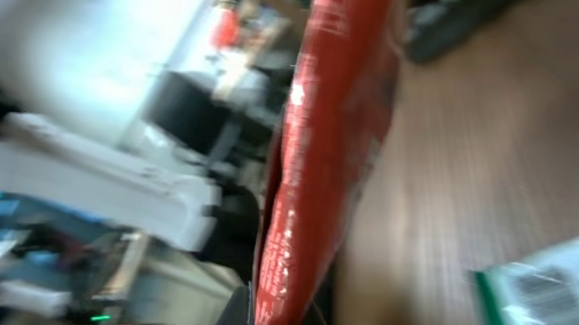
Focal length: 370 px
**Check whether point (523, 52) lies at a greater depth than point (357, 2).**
yes

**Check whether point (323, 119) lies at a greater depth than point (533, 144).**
no

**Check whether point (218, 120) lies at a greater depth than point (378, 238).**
yes

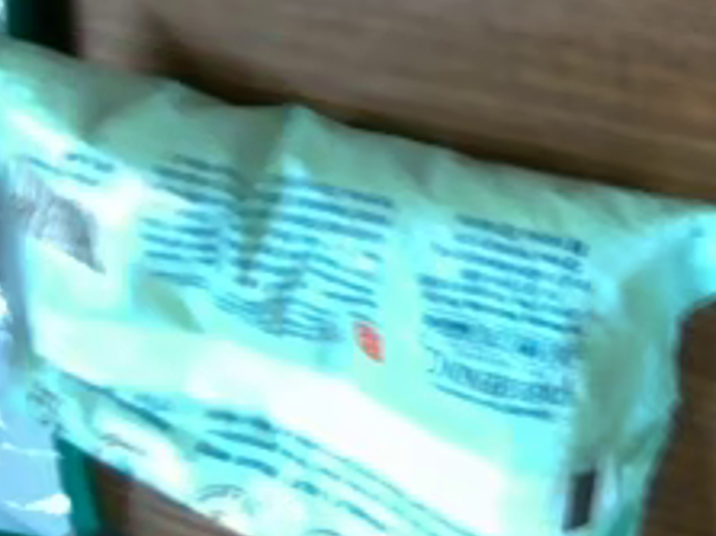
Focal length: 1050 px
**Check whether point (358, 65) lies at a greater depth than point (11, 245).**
no

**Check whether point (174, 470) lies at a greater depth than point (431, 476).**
yes

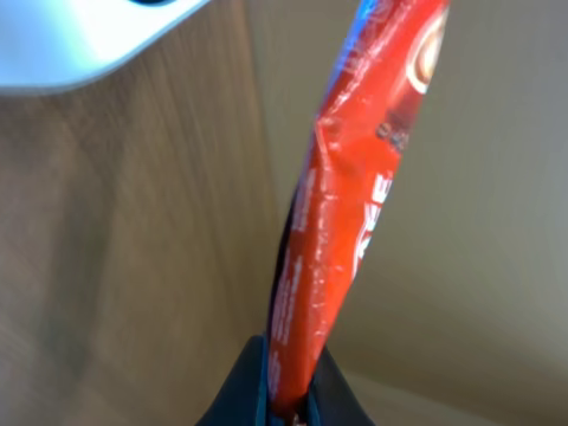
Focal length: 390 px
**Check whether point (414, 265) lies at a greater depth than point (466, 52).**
yes

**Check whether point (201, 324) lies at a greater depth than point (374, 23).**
yes

